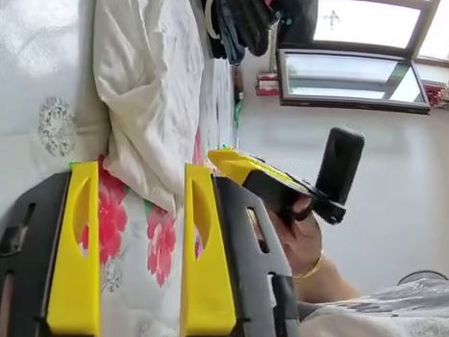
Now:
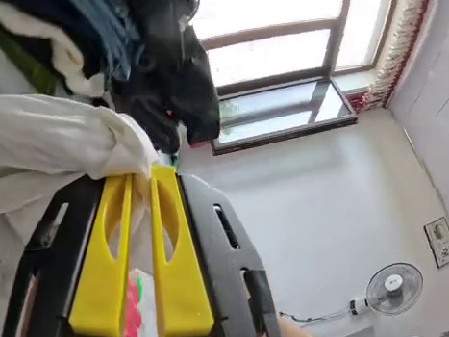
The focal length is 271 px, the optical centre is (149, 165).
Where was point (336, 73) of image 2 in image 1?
[418, 60]
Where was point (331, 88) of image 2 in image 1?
[410, 72]
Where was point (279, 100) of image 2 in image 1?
[356, 69]
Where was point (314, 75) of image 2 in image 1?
[396, 54]
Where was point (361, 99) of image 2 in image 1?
[436, 94]
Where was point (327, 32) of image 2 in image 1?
[417, 12]
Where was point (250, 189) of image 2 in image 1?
[310, 150]
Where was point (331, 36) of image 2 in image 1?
[420, 18]
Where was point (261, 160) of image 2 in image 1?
[326, 124]
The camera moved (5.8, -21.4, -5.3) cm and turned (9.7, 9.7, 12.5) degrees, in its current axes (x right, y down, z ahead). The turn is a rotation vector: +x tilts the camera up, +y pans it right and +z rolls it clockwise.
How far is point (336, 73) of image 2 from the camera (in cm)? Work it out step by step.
In image 1: (418, 60)
Lens distortion: too large to triangulate
Estimated depth ≈ 224.3 cm
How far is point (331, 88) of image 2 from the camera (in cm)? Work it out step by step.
In image 1: (410, 72)
Lens distortion: too large to triangulate
Estimated depth ≈ 220.8 cm
